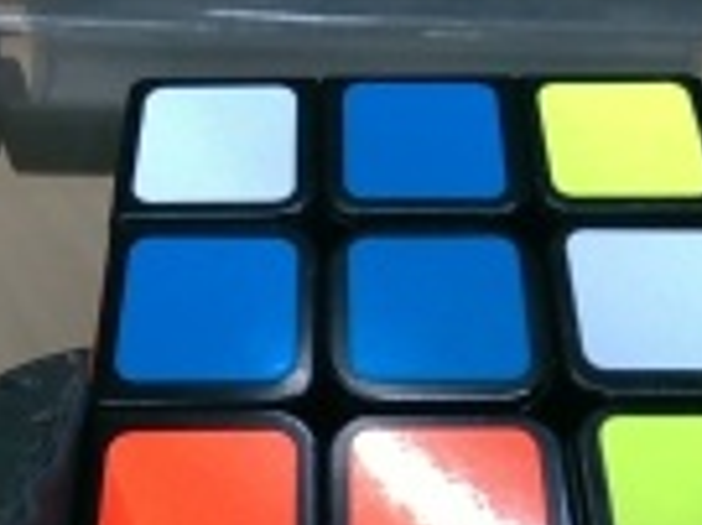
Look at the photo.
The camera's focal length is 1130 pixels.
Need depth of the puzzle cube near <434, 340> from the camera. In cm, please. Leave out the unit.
9.1
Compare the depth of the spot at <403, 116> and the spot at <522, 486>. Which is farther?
spot at <403, 116>
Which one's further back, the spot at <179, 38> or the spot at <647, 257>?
spot at <179, 38>
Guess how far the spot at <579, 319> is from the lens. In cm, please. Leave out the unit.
9.2
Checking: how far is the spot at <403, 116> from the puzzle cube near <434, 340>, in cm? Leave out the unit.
2.5
